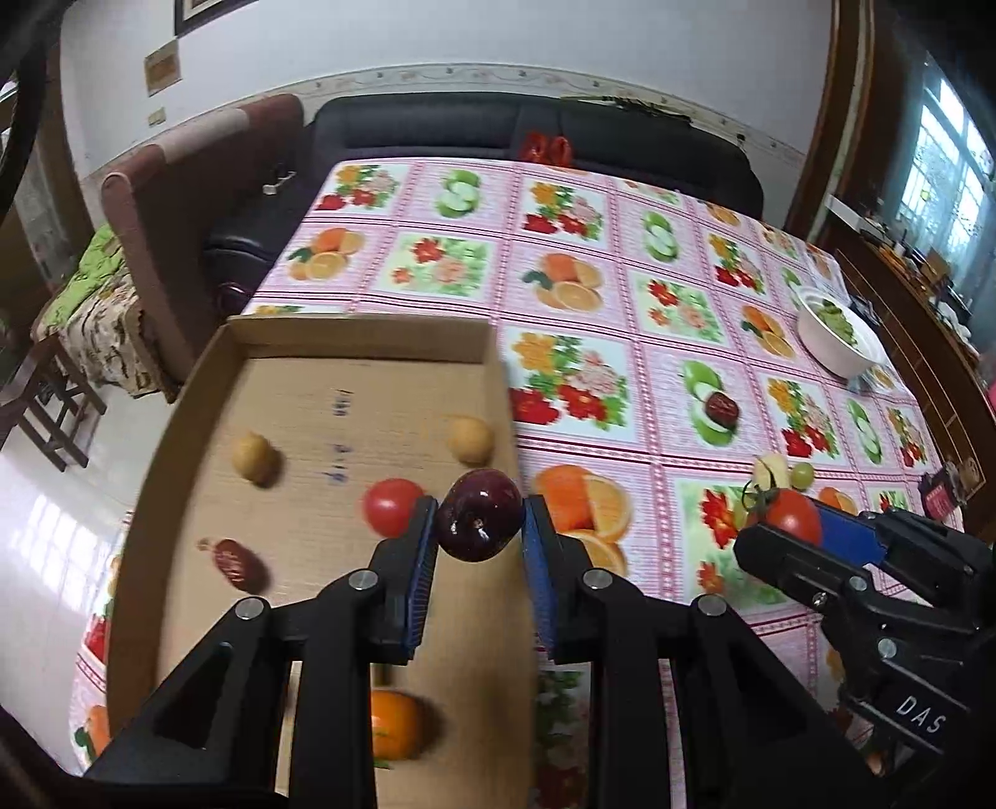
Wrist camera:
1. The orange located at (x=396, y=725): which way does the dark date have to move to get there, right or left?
Right.
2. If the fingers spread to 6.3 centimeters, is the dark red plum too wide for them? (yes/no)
No.
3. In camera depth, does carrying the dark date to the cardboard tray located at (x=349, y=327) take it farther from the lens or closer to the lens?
Farther.
